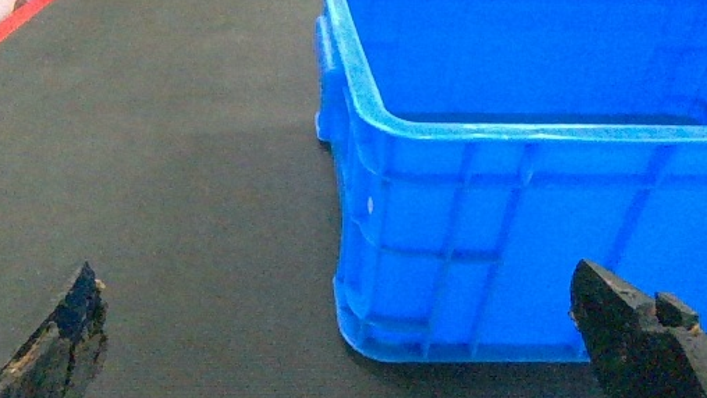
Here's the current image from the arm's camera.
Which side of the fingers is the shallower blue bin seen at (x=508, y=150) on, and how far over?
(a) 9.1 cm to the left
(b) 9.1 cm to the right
(b) 9.1 cm to the right
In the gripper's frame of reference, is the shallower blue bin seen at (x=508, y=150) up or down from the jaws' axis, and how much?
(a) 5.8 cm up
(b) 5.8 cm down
(b) 5.8 cm down
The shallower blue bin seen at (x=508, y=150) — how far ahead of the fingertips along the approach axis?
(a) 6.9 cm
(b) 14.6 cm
(b) 14.6 cm
